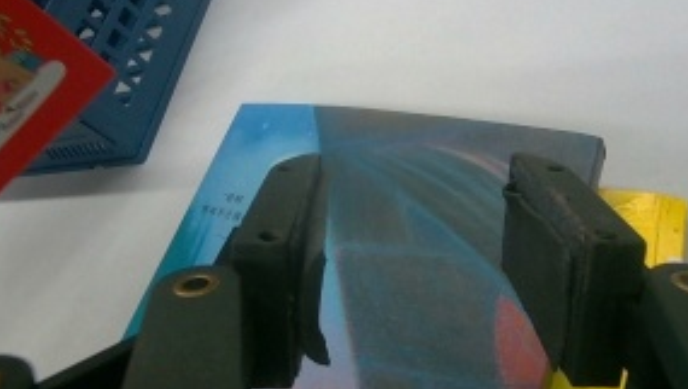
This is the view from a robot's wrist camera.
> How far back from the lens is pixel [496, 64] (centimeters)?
23.6
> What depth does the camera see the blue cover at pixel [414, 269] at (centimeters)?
17.3
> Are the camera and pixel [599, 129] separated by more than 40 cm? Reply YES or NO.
NO
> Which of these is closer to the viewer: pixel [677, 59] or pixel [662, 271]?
pixel [662, 271]
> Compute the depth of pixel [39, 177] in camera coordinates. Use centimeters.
38.0
